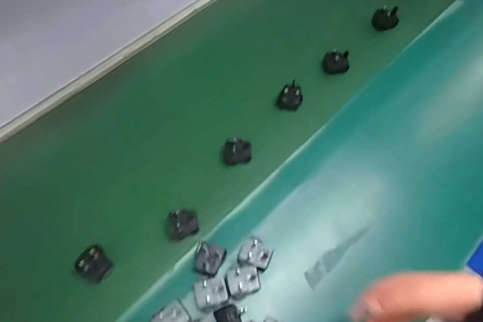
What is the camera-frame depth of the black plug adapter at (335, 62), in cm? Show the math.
Opposite edges: (321, 63), (349, 64)
Physical span across the line of sight ≈ 5.8 cm
Span in pixels = sqrt((349 - 321)^2 + (64 - 63)^2) = 28 px
Focal length ≈ 380 px
Depth = focal length * physical span / span in pixels = 380 * 5.8 / 28 = 78.7 cm
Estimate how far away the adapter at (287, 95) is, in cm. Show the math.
Opposite edges: (294, 79), (294, 111)
Physical span across the line of sight ≈ 6.2 cm
Span in pixels = 111 - 79 = 32 px
Depth = focal length * physical span / span in pixels = 380 * 6.2 / 32 = 73.6 cm
